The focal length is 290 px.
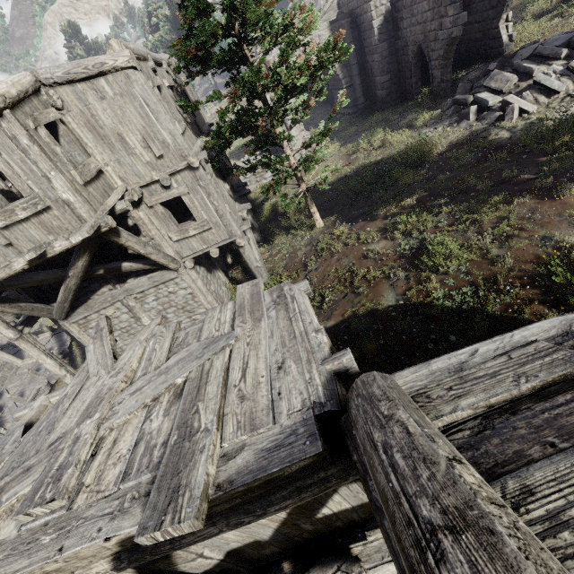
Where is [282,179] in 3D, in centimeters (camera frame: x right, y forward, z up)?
(-15, 1088, 406)

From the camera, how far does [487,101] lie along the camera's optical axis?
11867 mm

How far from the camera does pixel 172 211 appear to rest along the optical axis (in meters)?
11.4

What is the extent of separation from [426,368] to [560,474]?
1.08 m

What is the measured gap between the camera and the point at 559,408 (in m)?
1.61

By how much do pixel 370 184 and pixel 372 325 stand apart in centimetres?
829

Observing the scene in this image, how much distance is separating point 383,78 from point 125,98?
58.0ft

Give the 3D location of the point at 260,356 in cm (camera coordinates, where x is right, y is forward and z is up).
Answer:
(-30, 326, -79)

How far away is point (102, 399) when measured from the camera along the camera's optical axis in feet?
11.9

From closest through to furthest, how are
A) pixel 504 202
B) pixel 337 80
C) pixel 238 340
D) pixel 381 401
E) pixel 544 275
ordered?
pixel 381 401 < pixel 238 340 < pixel 544 275 < pixel 504 202 < pixel 337 80

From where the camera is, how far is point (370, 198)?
12727 millimetres

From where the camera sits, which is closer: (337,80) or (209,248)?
(209,248)

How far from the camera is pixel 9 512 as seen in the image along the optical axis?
2.79 meters

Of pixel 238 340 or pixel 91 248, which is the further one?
pixel 91 248

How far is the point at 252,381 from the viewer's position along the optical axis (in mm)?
2945

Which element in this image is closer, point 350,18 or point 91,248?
point 91,248

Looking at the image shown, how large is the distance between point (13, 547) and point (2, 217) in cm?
672

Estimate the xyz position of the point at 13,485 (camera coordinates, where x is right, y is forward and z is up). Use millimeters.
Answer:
(-2857, 3002, -2078)

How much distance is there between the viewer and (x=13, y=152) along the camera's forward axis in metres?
5.83

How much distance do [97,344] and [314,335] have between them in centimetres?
394

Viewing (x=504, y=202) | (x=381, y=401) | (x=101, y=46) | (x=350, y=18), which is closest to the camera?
(x=381, y=401)

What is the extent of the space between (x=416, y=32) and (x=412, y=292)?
16498 millimetres

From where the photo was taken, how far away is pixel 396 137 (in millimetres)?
15102
